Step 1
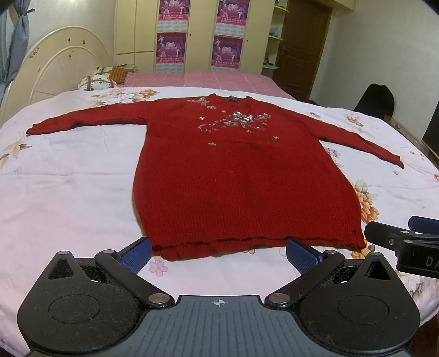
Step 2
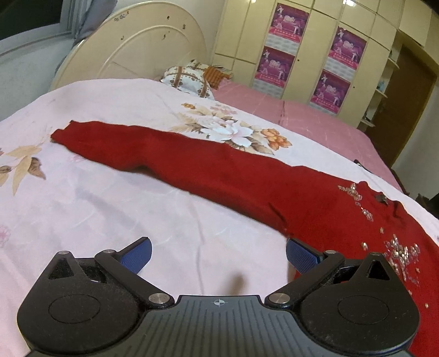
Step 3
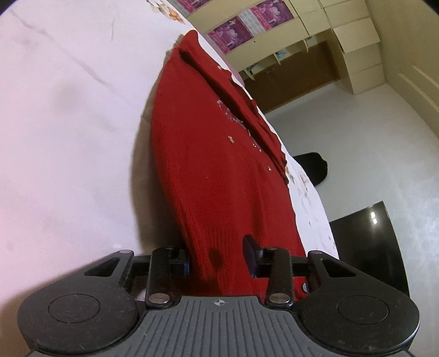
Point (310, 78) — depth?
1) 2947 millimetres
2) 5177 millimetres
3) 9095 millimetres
1) 2947 millimetres
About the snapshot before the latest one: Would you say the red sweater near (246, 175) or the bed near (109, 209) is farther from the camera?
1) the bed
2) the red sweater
2) the red sweater
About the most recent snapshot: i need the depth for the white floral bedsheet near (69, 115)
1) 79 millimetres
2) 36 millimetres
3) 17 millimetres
1) 79 millimetres
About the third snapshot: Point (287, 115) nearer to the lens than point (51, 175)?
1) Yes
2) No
2) No
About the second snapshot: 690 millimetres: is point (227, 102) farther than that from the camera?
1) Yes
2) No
1) Yes
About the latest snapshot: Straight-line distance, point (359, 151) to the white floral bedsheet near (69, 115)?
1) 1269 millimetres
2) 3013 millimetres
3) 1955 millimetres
2) 3013 millimetres
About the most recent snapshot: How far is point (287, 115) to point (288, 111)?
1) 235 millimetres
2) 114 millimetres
2) 114 millimetres
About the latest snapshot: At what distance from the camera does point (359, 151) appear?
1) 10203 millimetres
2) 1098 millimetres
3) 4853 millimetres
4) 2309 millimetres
4) 2309 millimetres
